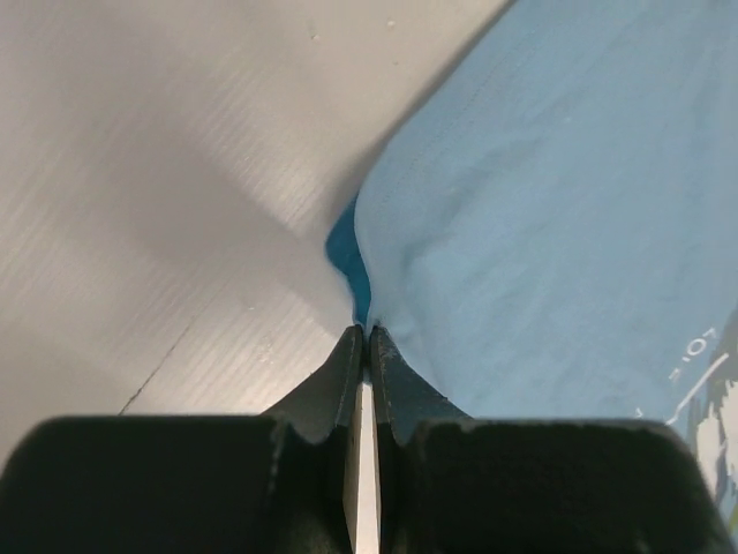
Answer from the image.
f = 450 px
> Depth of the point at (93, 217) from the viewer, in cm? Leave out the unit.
15.3
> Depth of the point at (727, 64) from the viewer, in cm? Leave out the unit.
22.1
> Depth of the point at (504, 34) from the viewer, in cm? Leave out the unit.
18.1
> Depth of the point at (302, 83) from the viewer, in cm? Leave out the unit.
16.2
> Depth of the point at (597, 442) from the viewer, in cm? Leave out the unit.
3.2
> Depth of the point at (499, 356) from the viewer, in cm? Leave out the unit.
22.8
